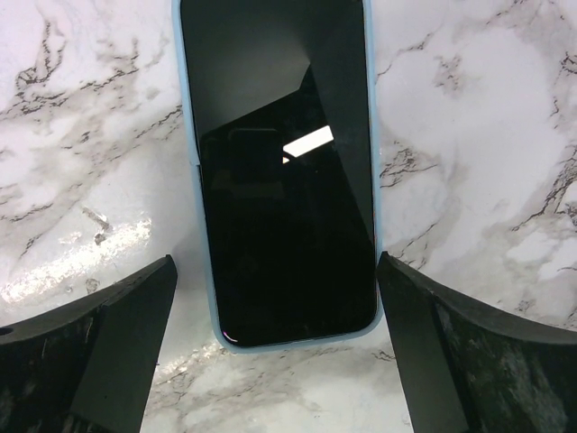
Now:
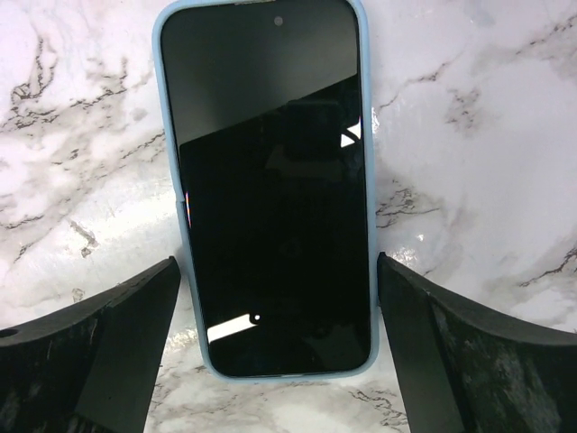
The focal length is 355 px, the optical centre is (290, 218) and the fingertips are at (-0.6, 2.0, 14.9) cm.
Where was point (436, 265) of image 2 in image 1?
[439, 218]
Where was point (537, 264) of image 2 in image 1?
[524, 209]
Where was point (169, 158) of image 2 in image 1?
[189, 130]
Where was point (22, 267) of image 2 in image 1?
[29, 261]
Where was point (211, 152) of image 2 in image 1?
[229, 122]
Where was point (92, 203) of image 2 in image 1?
[105, 186]
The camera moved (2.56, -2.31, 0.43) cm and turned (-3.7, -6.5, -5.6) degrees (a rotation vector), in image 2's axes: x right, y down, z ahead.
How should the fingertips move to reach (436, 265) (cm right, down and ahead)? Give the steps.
Same point in image 1: (439, 218)
Lens distortion: small
With the camera's turn undone = (439, 218) rotated by (3.7, 6.5, 5.6) degrees = (489, 212)
Parallax in x = 489 - 436 = 53 px
Pixels from centre = 489 - 290 = 199 px
Depth = (focal length * move right - pixels from centre * move ahead) / parallax = (355 * 2.56 - 199 * 0.43) / 53 = (908.8 - 85.57) / 53 = 823.23 / 53 = 15.5 cm
Right of the camera = (x - centre x) * depth / focal length = (436 - 290) * 15.5 / 355 = 6.4 cm
Down from the camera = (y - centre y) * depth / focal length = (265 - 218) * 15.5 / 355 = 2.1 cm
Offset = (right, down, depth) - fingertips = (6.4, 2.1, 15.5) - (-0.6, 2.0, 14.9) = (7.0, 0.1, 0.6) cm
Would closing now pinch that exact spot? no
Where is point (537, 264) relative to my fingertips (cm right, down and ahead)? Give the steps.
Same point in image 1: (524, 209)
Lens distortion: small
With the camera's turn undone = (524, 209) rotated by (3.7, 6.5, 5.6) degrees = (588, 211)
Parallax in y = 211 - 264 = -53 px
Pixels from centre = 211 - 218 = -7 px
Depth = (focal length * move down - pixels from centre * move ahead) / parallax = (355 * (-2.31) - (-7) * 0.43) / (-53) = (-820.05 - (-3.01)) / (-53) = -817.04 / (-53) = 15.4 cm
Right of the camera: about 10.9 cm
Down from the camera: about 2.0 cm
Offset = (right, down, depth) - fingertips = (10.9, 2.0, 15.4) - (-0.6, 2.0, 14.9) = (11.5, 0.0, 0.5) cm
Would closing now pinch that exact spot? no
